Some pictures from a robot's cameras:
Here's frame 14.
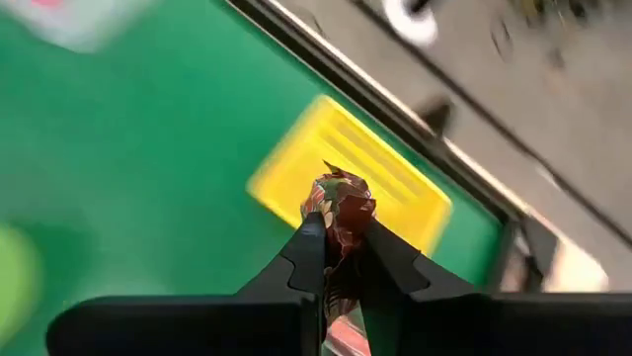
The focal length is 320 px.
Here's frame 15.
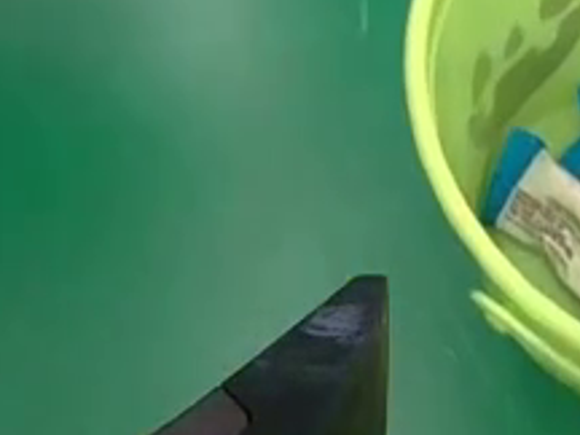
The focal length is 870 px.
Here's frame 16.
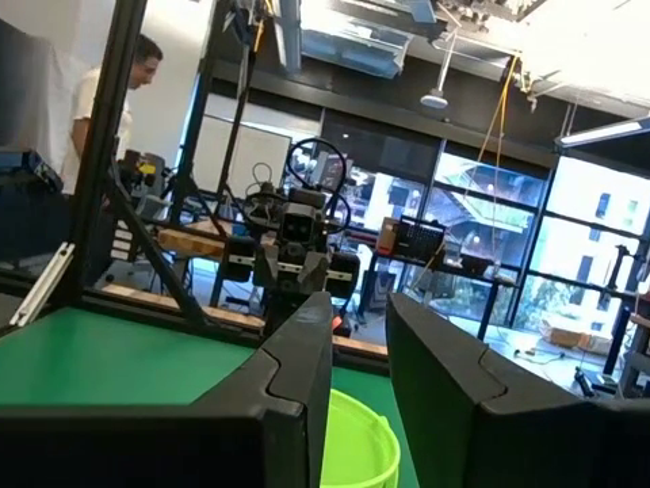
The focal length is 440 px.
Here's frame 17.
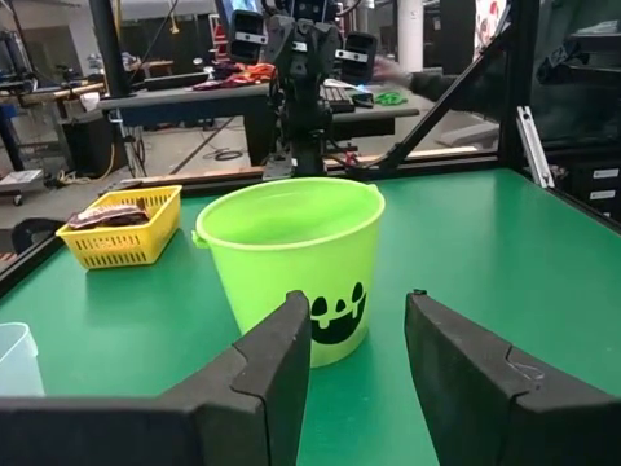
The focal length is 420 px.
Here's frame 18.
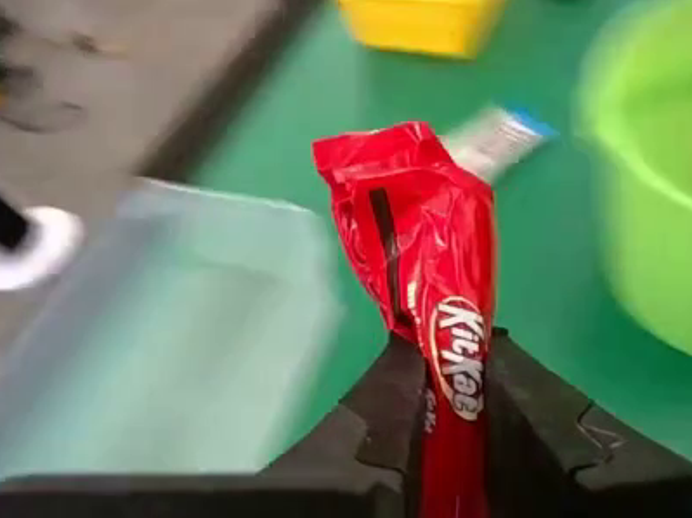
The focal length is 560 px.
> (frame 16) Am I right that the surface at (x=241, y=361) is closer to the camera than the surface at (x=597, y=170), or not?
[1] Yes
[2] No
1
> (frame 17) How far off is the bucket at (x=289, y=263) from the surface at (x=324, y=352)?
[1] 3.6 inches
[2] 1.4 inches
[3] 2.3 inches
1
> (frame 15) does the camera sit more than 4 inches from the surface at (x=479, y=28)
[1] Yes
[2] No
1
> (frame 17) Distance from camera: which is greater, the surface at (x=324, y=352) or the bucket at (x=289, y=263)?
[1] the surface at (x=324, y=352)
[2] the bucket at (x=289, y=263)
1
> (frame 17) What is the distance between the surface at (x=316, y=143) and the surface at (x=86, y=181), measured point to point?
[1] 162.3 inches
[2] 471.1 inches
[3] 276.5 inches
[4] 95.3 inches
1
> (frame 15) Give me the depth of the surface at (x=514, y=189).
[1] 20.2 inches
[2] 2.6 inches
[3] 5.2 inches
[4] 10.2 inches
4
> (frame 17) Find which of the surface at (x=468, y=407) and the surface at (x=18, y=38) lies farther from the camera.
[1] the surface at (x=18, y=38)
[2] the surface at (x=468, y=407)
1
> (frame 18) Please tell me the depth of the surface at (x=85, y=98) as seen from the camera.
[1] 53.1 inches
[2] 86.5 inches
2
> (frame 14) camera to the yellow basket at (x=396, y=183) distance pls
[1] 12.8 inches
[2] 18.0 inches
1
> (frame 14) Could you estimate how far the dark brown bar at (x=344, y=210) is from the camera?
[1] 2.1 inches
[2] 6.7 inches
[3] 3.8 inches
3
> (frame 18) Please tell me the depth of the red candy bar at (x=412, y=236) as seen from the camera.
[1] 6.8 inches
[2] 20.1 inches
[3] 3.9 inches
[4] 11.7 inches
3
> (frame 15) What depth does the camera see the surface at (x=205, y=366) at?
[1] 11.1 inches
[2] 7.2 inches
1
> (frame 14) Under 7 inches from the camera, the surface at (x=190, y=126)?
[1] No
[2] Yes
1
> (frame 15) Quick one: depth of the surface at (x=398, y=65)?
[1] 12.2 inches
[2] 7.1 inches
1
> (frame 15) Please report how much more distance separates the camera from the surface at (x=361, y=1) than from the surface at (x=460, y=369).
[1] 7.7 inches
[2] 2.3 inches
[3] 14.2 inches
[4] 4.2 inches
2
